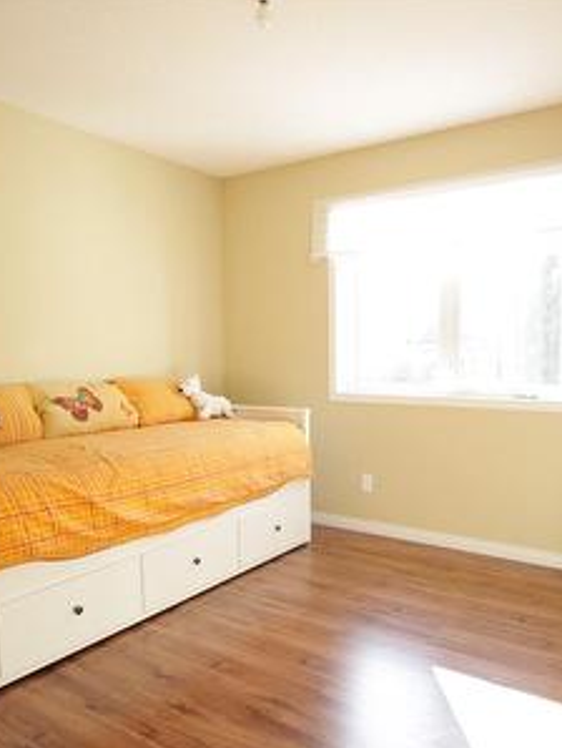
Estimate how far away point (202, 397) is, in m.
3.548
